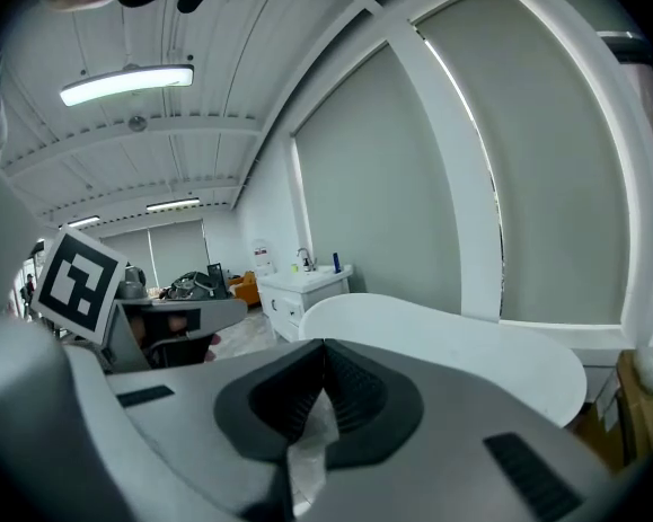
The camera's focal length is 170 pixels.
- Where in the image do you see the bathtub, and how far from the camera (in metres)? Not visible? Then just say absent.
- (444, 335), 0.8 m
- Depth of the point at (423, 325) from the viewer? Round it. Use a full sentence.
- The distance from the camera to the point at (423, 325) comes out to 0.9 m.
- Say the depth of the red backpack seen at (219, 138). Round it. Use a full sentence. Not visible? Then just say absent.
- absent
- What's the distance to the point at (407, 175) from the camera position? Round it. Use a full sentence.
- The distance from the camera to the point at (407, 175) comes out to 1.0 m.
